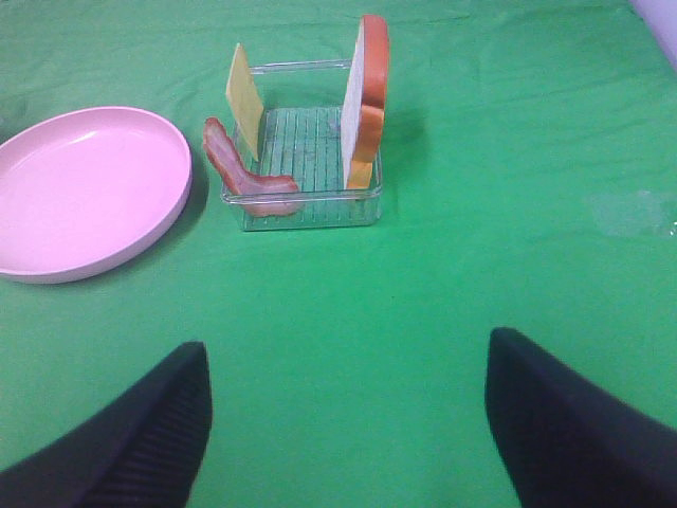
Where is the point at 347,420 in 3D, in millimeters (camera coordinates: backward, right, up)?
(-348, 6, -121)

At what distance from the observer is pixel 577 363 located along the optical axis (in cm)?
36.2

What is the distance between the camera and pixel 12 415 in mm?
365

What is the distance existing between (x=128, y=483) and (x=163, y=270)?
0.378 m

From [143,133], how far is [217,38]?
19.9cm

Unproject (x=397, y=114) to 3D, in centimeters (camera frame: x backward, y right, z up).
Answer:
(-55.0, 6.1, 12.5)

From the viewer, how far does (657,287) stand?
39.7cm

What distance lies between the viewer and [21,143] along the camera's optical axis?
52.5cm

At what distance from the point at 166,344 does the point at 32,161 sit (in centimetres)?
26.6

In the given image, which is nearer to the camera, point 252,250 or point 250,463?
point 250,463

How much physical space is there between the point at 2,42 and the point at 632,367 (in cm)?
78.6

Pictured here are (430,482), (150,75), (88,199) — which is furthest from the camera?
(150,75)

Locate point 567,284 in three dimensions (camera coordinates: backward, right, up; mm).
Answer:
(-404, 174, -37)

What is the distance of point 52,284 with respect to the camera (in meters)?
0.435

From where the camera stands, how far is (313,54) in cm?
63.1

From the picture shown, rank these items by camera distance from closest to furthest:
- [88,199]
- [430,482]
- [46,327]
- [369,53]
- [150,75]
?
[430,482], [369,53], [46,327], [88,199], [150,75]

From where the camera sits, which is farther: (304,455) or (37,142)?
(37,142)

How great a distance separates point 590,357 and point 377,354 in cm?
14.5

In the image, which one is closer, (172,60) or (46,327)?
(46,327)

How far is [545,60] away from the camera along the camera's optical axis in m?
0.593

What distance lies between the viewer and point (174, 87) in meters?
0.603

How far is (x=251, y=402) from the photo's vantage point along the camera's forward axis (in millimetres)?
360

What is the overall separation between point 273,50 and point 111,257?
0.343 metres
